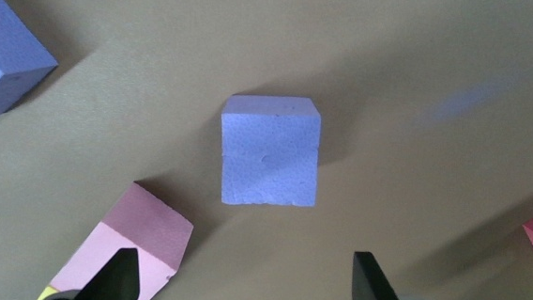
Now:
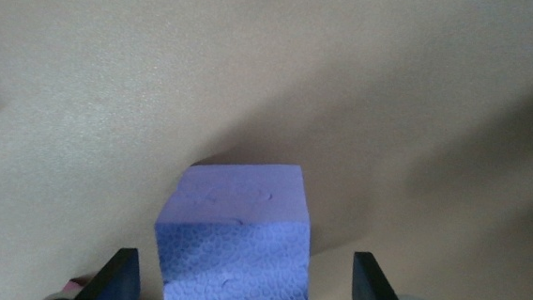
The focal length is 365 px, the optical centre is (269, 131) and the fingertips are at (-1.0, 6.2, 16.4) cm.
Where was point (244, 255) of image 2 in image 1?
[278, 137]
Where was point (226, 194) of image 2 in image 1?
[263, 106]
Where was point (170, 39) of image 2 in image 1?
[224, 3]
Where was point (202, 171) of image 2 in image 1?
[242, 97]
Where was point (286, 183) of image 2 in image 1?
[302, 104]
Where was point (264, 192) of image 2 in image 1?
[288, 106]
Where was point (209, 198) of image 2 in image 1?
[253, 107]
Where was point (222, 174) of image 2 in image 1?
[257, 99]
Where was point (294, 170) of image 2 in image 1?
[306, 99]
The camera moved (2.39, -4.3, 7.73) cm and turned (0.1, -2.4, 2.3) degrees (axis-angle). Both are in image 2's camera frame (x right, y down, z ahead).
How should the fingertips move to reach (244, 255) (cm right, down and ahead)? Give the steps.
Same point in image 1: (278, 137)
Lens distortion: small
Corrected for the turn = (278, 137) rotated by (-0.1, 2.4, -2.3) degrees = (294, 137)
Shift in y = 137 − 255 = -118 px
Pixels from centre = 137 − 131 = 6 px
Depth = (focal length × move down − pixels from centre × move ahead) / shift = (365 × (-4.3) − 6 × 7.73) / (-118) = (-1569.5 − 46.38) / (-118) = -1615.88 / (-118) = 13.7 cm
Right of the camera = (x − centre x) × depth / focal length = (244 − 269) × 13.7 / 365 = -0.9 cm
Down from the camera = (y − centre y) × depth / focal length = (255 − 131) × 13.7 / 365 = 4.7 cm
Offset = (right, down, depth) − fingertips = (-0.9, 4.7, 13.7) − (-1.0, 6.2, 16.4) = (0.1, -1.5, -2.7) cm
Would the fingertips close on that exact spot? maybe
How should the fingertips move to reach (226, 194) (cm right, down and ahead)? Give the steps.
Same point in image 1: (263, 106)
Lens distortion: small
Corrected for the turn = (263, 106) rotated by (-0.1, 2.4, -2.3) degrees = (277, 107)
Shift in y = 107 − 194 = -87 px
Pixels from centre = 107 − 131 = -24 px
Depth = (focal length × move down − pixels from centre × move ahead) / shift = (365 × (-4.3) − (-24) × 7.73) / (-87) = (-1569.5 − (-185.52)) / (-87) = -1383.98 / (-87) = 15.9 cm
Right of the camera = (x − centre x) × depth / focal length = (226 − 269) × 15.9 / 365 = -1.9 cm
Down from the camera = (y − centre y) × depth / focal length = (194 − 131) × 15.9 / 365 = 2.7 cm
Offset = (right, down, depth) − fingertips = (-1.9, 2.7, 15.9) − (-1.0, 6.2, 16.4) = (-0.9, -3.5, -0.5) cm
Would the fingertips close on that exact spot? no
